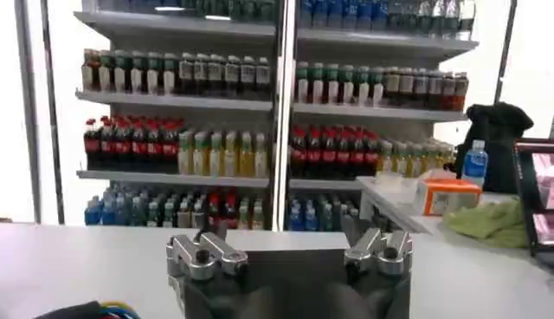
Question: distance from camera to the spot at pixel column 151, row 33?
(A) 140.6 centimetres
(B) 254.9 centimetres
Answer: (A) 140.6 centimetres

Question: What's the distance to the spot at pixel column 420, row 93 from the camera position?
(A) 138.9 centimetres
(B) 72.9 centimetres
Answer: (A) 138.9 centimetres

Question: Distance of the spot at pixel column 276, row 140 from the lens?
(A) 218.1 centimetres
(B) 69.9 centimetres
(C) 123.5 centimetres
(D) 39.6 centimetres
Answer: (C) 123.5 centimetres

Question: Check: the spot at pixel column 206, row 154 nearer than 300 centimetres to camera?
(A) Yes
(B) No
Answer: (A) Yes

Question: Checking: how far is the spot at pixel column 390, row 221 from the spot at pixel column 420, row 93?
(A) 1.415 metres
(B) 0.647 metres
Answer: (B) 0.647 metres

